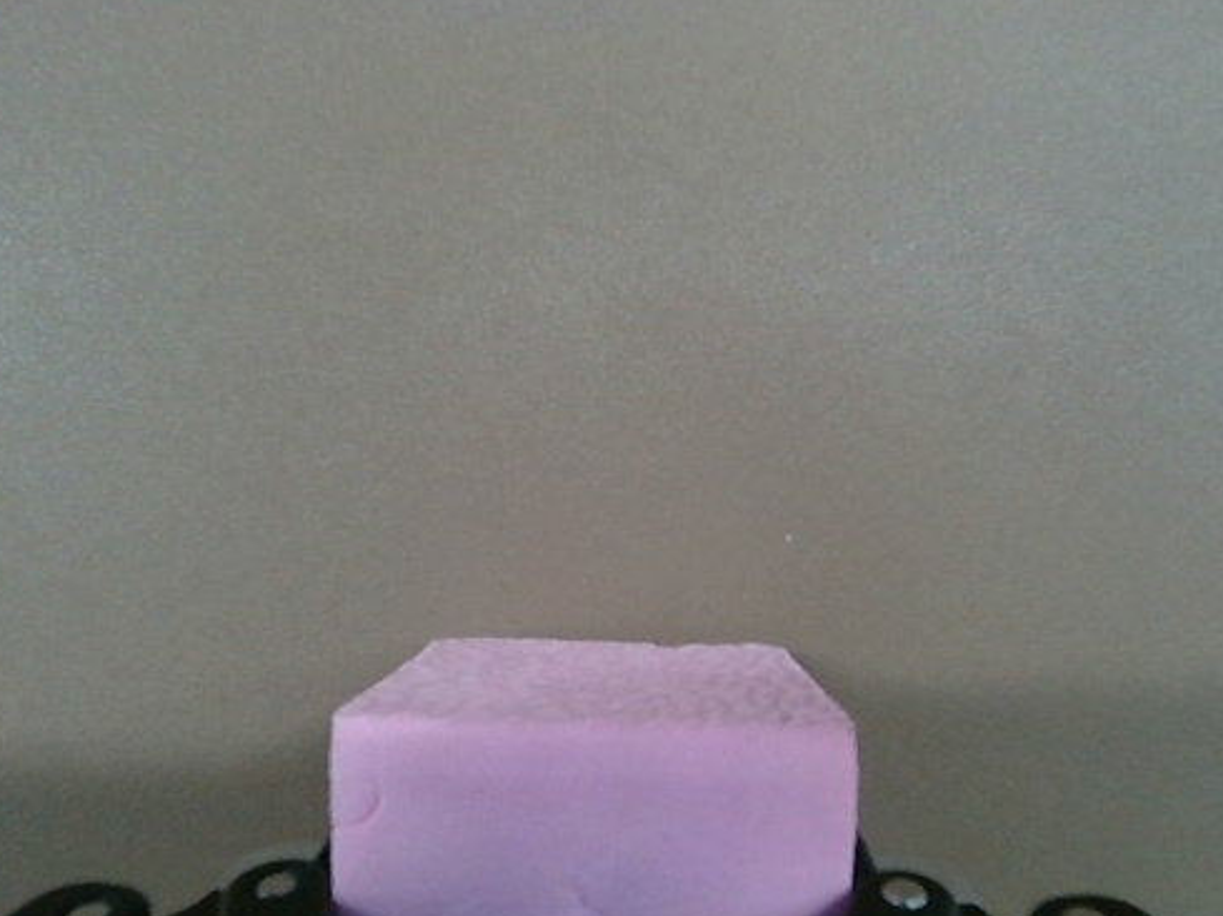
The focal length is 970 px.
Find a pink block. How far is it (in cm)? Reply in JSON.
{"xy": [593, 837], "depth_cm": 10.5}
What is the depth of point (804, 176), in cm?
18.2
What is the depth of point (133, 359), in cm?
15.8
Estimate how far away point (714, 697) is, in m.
0.12
